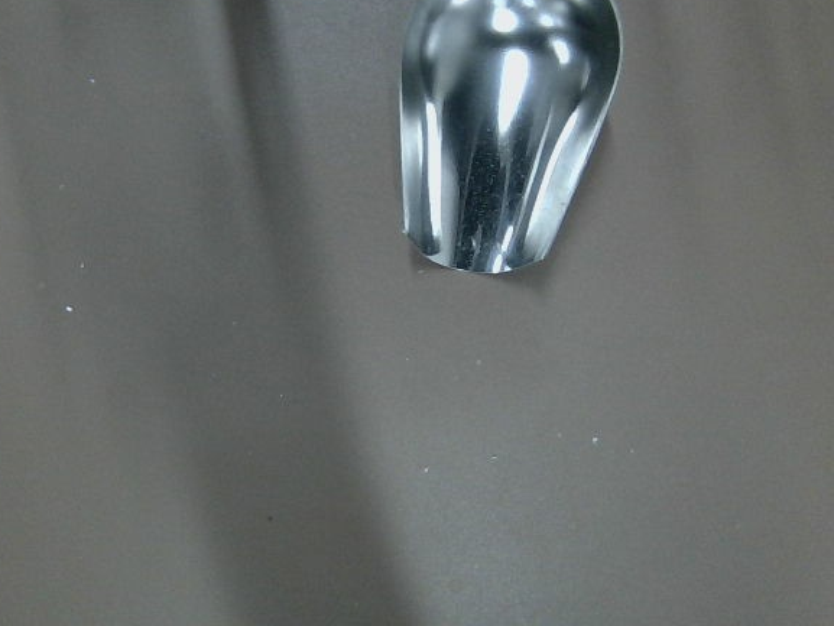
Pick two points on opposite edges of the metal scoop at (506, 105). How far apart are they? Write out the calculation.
Physical size: about 9.4 cm
Endpoints: (402, 67), (596, 138)
Apparent size = sqrt((596 - 402)^2 + (138 - 67)^2) = 207 px
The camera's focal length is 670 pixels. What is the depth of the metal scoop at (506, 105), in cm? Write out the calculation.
Distance = focal length * physical size / apparent size = 670 * 9.4 / 207 = 30.4 cm
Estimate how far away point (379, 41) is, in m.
0.337
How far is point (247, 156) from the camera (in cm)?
34.1
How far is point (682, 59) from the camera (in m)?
0.326
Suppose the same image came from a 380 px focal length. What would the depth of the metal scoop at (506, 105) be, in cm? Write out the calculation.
Distance = focal length * physical size / apparent size = 380 * 9.4 / 207 = 17.3 cm
